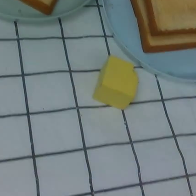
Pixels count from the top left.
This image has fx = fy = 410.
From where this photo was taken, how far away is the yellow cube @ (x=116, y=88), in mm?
393
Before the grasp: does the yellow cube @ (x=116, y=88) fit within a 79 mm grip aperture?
Yes.
